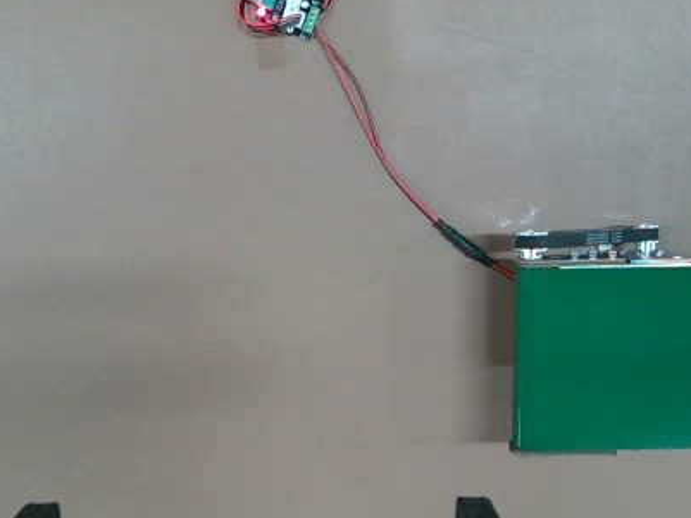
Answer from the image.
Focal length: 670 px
What is the distance between point (x=333, y=324) and point (x=528, y=508), measured point to point, in cm? A rough figure will do. Format: JSON
Answer: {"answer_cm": 25}
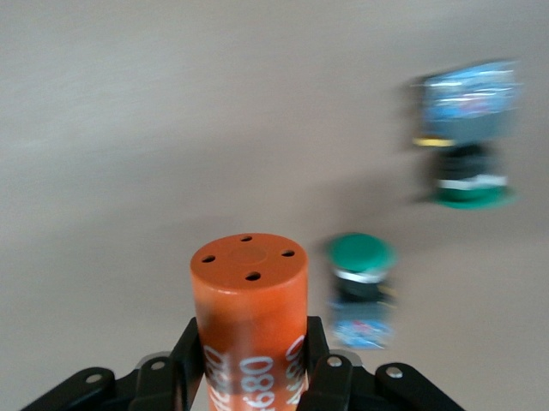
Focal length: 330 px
What is the distance between point (x=388, y=287) and point (x=362, y=219), measured point to point, in cm? A rough figure will do. Format: JSON
Answer: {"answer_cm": 6}
